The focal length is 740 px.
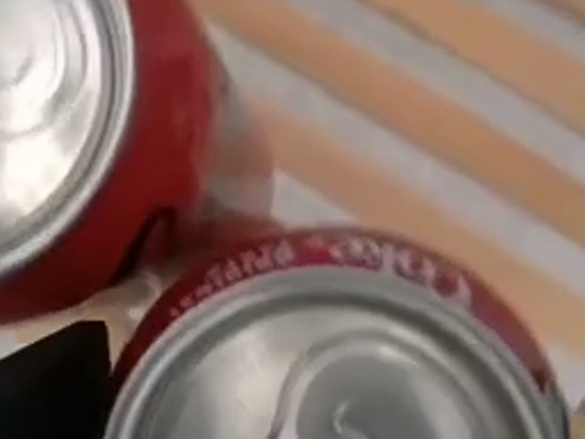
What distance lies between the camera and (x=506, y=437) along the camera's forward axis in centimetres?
8.4

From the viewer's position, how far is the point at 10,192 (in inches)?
3.50

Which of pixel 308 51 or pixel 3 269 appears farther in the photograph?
pixel 308 51

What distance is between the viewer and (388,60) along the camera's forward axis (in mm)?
216

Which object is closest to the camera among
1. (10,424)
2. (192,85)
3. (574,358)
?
(10,424)

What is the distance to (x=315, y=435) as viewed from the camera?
83mm

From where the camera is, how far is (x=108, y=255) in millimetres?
97

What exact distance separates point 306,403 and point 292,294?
1.3 cm

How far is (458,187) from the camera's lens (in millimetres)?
211

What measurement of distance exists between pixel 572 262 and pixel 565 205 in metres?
0.017

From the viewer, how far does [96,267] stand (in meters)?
0.096

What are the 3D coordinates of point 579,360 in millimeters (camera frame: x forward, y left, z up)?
(202, -78, -39)

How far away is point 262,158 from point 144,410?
12.3 cm

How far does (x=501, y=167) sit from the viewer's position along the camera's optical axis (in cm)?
20.8

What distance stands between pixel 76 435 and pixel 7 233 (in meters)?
0.027

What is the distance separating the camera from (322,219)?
0.211 metres

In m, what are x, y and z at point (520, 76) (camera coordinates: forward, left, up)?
(0.210, -0.064, 0.040)

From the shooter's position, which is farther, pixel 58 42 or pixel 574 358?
pixel 574 358

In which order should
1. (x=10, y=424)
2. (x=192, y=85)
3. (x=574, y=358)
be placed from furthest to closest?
(x=574, y=358) → (x=192, y=85) → (x=10, y=424)

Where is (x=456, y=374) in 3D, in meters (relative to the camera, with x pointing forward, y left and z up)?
(0.085, -0.019, -0.018)

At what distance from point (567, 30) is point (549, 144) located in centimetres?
3.3
